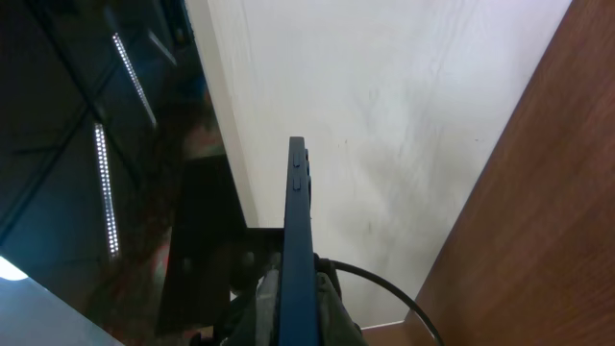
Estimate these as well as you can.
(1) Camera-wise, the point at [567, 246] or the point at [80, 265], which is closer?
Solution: point at [567, 246]
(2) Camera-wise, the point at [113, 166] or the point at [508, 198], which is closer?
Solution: point at [508, 198]
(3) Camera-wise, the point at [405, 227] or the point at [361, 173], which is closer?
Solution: point at [361, 173]
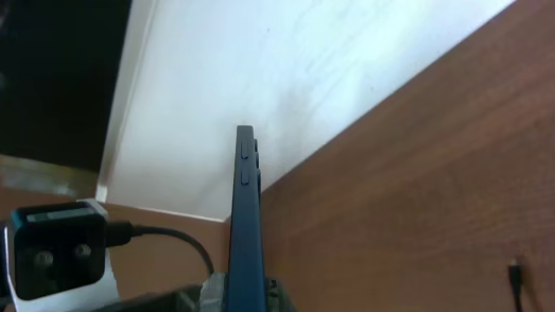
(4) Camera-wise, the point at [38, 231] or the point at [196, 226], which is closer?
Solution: point at [38, 231]
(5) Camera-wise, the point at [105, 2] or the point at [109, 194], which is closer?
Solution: point at [109, 194]
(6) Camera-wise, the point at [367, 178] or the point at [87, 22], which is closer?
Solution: point at [367, 178]
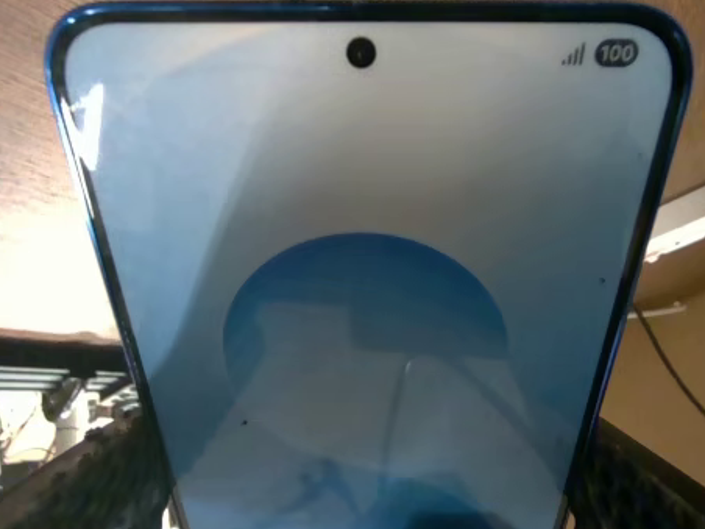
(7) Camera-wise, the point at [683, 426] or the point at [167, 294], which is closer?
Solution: point at [167, 294]
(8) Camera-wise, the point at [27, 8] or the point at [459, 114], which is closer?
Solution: point at [459, 114]
